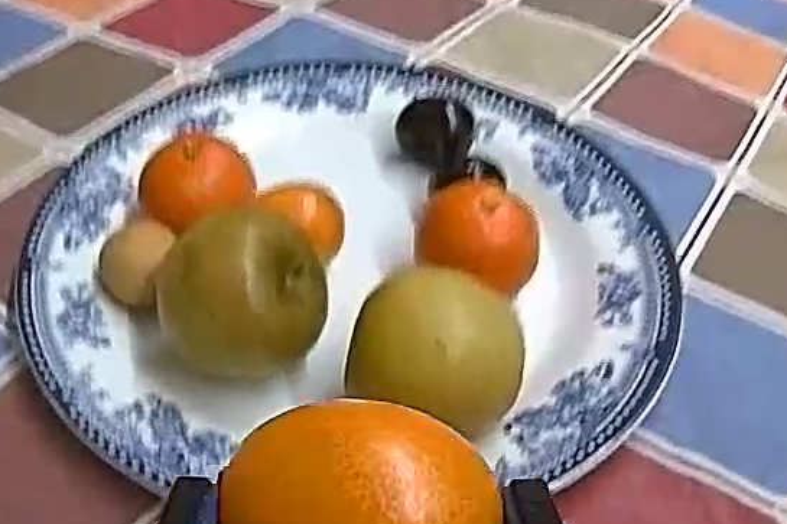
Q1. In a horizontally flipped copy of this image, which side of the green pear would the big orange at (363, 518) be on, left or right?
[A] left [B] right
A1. [A]

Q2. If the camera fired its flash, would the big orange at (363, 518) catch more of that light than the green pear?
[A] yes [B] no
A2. [A]

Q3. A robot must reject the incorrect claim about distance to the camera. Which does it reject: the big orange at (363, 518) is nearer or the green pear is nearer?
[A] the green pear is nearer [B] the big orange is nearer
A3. [A]

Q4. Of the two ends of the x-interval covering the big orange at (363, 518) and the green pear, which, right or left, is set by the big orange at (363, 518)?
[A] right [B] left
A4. [A]

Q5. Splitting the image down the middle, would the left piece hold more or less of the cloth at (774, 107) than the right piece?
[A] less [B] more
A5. [A]

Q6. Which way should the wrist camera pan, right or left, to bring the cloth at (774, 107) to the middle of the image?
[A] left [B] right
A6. [B]

